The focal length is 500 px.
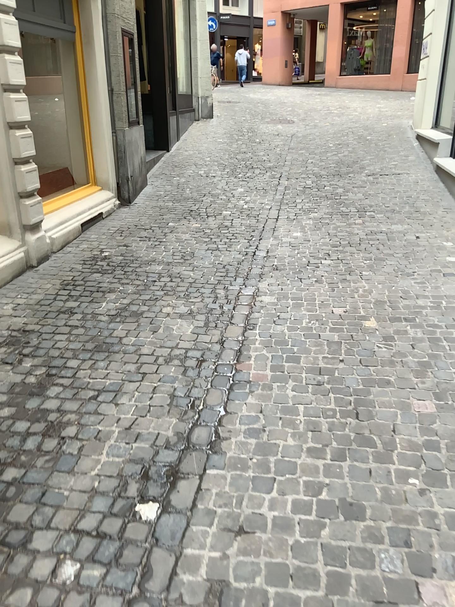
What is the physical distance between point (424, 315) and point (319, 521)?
81.5 inches

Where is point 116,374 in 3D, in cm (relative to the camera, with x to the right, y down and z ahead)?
(-64, 45, 290)

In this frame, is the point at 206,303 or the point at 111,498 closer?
the point at 111,498

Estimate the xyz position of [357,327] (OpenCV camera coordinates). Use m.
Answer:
(0.89, 0.21, 3.42)

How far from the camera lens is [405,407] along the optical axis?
255 cm

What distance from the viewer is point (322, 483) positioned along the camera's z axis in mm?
2076

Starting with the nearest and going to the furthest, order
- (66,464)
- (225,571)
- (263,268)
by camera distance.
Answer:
1. (225,571)
2. (66,464)
3. (263,268)

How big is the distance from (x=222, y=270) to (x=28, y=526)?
9.46ft

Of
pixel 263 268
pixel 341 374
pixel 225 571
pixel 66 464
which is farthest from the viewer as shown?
pixel 263 268

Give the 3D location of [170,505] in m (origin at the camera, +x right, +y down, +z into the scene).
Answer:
(-0.22, 0.83, 2.00)

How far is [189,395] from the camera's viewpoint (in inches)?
107

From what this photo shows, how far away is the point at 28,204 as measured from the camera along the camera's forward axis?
4.44 metres

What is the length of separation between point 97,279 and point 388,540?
3.10 m

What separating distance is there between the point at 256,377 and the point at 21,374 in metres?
1.35

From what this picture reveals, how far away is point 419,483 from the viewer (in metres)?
2.06

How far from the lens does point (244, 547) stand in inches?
71.3

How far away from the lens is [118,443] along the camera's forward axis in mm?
2352

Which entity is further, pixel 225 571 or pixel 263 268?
pixel 263 268

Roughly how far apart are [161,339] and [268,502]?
154 centimetres

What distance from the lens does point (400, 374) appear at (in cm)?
285

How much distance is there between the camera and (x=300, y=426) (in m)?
2.44

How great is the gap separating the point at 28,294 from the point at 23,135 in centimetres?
139

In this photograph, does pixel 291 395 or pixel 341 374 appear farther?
pixel 341 374
